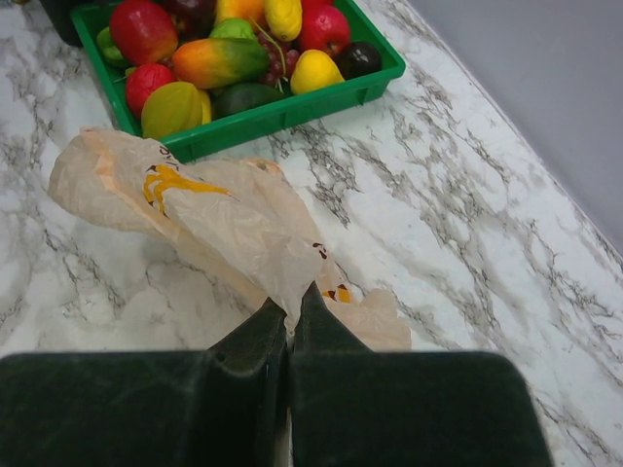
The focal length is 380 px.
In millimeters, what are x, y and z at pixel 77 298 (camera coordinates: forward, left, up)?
(384, 240, -64)

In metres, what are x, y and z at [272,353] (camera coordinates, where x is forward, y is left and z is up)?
(0.077, 0.008, -0.024)

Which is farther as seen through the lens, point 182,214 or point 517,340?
point 517,340

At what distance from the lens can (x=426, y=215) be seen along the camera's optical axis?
49.2cm

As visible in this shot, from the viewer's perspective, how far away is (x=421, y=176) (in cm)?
51.9

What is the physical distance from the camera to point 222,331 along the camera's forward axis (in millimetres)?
392

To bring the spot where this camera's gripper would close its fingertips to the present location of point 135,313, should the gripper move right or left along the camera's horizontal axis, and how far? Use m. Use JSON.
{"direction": "left", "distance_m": 0.175}

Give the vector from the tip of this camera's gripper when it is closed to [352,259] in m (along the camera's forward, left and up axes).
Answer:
(0.301, -0.052, -0.008)

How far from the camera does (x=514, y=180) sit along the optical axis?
54.1 cm

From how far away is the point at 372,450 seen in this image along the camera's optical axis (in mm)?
29

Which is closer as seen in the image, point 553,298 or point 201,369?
point 201,369

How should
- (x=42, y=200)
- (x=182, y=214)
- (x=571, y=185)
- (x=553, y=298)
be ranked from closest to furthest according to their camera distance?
(x=182, y=214), (x=42, y=200), (x=553, y=298), (x=571, y=185)

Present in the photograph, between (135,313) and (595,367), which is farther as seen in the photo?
(595,367)

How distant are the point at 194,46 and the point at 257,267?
393 millimetres

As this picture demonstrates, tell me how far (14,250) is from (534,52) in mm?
695

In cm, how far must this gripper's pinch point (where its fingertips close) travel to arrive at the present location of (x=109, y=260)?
33.3

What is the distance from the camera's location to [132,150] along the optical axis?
0.223 meters

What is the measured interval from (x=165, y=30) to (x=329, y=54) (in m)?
0.217

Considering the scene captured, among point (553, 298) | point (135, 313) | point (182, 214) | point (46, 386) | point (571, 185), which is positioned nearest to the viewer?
point (46, 386)

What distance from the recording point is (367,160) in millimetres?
516

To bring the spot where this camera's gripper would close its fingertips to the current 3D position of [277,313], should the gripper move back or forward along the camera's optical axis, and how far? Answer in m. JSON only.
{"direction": "back", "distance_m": 0.044}

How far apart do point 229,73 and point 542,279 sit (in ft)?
1.513

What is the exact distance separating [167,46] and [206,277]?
27.9 centimetres

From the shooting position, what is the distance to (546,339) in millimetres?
443

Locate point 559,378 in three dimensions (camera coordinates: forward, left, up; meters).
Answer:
(0.425, -0.276, -0.161)

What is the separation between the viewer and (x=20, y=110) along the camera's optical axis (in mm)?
468

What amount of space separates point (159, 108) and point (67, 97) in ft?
0.555
